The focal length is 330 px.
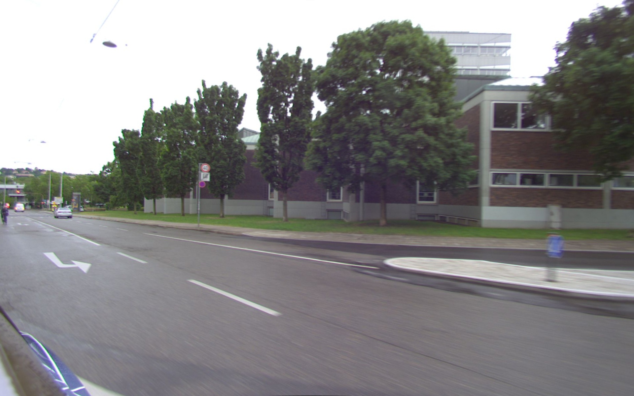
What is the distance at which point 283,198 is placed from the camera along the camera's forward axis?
90.2ft

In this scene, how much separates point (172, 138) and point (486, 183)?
112ft

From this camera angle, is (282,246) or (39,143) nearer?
(282,246)

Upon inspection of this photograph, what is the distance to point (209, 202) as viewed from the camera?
48.2m

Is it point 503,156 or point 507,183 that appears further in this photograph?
point 507,183

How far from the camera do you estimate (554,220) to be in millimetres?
19074

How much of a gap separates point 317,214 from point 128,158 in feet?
127

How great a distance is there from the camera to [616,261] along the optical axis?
30.9 ft

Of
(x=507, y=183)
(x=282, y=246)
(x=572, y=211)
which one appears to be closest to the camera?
(x=282, y=246)

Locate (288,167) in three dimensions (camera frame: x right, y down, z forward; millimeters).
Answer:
(-2011, -2370, 27646)

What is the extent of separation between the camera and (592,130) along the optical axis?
15.2 metres

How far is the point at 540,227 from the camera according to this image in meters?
19.3

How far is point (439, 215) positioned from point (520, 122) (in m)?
9.20

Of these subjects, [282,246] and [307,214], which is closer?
[282,246]

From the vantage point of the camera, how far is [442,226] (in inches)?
799

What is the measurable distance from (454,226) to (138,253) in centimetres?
1696

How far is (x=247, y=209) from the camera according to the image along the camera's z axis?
40.9m

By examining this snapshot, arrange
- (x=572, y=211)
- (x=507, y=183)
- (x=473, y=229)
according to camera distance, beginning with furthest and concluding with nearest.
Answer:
(x=507, y=183), (x=572, y=211), (x=473, y=229)

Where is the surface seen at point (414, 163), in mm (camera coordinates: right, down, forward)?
(5138, -1605, 16479)

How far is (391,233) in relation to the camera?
17.0 metres

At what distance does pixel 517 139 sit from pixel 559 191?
383cm

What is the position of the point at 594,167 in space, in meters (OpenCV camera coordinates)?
(16.57, -1.70, 19.35)

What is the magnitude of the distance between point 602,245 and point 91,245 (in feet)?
65.6
